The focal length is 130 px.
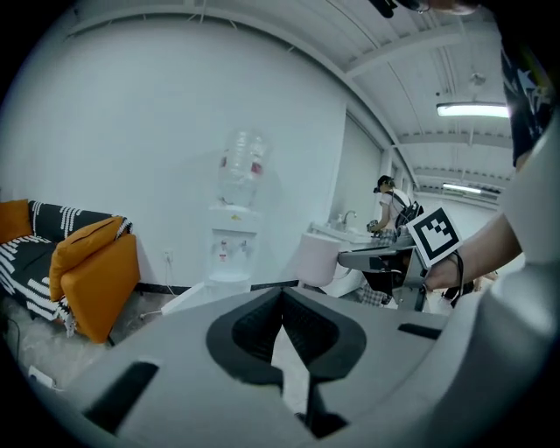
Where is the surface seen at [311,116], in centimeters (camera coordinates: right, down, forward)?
(32.1, -113.8, 116.7)

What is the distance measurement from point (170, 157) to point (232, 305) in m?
1.131

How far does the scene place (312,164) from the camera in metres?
1.293

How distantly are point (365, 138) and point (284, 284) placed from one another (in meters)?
2.712

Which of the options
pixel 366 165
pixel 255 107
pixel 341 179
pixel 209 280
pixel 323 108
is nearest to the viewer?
pixel 209 280

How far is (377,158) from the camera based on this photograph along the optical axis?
2222 millimetres

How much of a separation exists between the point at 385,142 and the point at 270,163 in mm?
2784

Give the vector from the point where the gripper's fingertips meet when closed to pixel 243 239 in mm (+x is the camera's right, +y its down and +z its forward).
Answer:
(-219, 38, 623)

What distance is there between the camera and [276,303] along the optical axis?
0.093 meters

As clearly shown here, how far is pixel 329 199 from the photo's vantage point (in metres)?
1.511

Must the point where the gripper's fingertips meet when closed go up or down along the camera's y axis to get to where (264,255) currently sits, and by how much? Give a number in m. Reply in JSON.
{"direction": "down", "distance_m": 0.261}

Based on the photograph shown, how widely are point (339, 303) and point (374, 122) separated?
9.867 feet

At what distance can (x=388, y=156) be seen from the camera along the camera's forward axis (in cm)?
226.8

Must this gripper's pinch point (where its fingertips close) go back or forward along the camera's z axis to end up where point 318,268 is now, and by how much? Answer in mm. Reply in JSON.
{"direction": "forward", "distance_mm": 112}

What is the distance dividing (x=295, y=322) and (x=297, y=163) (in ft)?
4.284

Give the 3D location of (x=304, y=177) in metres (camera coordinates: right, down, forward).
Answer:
(0.232, -0.463, 1.272)

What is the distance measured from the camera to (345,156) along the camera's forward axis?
65.45 inches

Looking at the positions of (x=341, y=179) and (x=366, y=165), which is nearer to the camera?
(x=341, y=179)

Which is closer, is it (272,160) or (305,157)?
(272,160)

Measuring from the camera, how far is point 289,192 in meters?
1.230

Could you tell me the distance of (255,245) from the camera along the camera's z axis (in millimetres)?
770

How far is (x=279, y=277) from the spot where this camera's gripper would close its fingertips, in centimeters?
139.3

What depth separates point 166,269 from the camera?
846 mm

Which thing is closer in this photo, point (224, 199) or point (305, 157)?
point (224, 199)

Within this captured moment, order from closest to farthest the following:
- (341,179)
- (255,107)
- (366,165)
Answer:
(255,107) → (341,179) → (366,165)

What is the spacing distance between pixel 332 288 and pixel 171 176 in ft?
5.399

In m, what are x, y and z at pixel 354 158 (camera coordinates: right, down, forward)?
(1.157, -1.013, 1.795)
